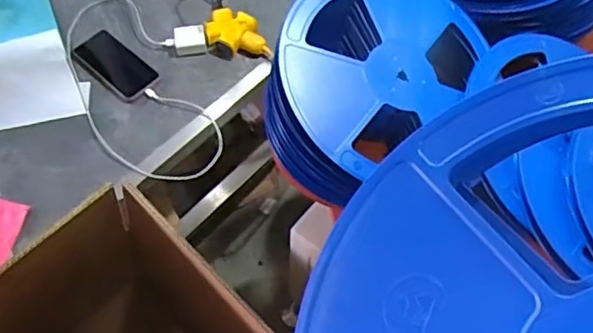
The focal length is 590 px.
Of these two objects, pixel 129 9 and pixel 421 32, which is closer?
pixel 421 32

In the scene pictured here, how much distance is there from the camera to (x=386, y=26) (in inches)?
30.87

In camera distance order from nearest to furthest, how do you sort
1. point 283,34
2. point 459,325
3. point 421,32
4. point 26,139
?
point 459,325 < point 283,34 < point 421,32 < point 26,139

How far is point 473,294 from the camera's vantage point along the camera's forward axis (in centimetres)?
31.3

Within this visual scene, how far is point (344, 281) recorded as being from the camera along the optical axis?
321 millimetres

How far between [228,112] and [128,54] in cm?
20.2

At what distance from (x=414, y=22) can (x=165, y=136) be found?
427mm

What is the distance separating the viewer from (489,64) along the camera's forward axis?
80.5 centimetres

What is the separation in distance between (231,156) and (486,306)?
1.054 metres

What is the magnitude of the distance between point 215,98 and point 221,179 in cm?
33.1

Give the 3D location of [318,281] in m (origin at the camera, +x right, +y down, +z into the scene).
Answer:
(0.012, 0.062, 0.321)

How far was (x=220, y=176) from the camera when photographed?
1.299 m

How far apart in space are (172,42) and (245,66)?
135 mm

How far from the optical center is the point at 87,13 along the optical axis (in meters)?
1.086

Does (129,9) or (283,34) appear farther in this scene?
(129,9)

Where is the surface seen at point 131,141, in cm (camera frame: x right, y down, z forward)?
(-26.1, -3.9, 94.3)

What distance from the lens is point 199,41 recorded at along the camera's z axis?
3.399 feet

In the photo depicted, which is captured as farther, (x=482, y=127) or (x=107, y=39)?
(x=107, y=39)

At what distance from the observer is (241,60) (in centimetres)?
104.7

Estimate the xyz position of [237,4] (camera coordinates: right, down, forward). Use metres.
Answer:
(-0.108, -0.298, 1.099)

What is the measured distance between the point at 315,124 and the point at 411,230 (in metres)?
0.383

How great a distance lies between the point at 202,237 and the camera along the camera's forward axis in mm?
1283

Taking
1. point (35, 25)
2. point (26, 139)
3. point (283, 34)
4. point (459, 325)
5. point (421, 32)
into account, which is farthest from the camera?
point (35, 25)
